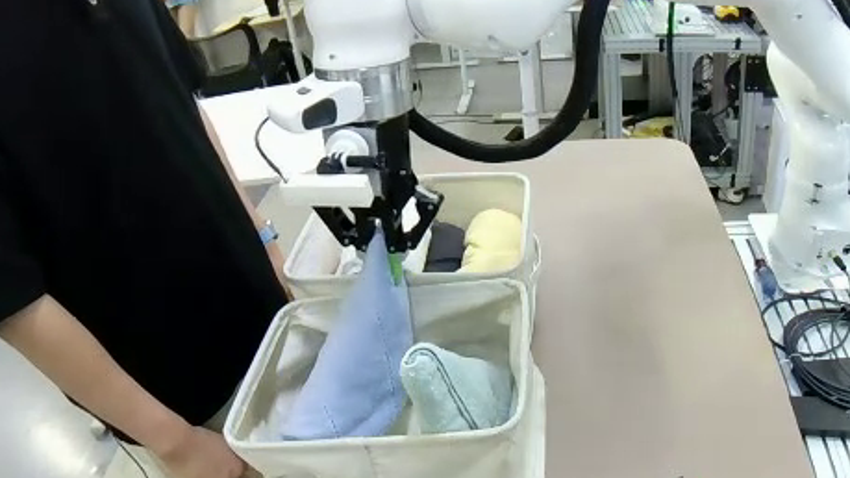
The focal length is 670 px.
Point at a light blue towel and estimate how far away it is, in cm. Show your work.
Position in the image: (458, 391)
Opposite edges: (456, 354), (456, 430)
Span in pixels = 430 − 354 = 76 px
True span ≈ 6.5 cm
Distance = focal length × true span ÷ span in pixels = 670 × 6.5 ÷ 76 = 57.3 cm
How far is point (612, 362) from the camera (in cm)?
77.2
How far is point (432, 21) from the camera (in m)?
0.517
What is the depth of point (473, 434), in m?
0.536
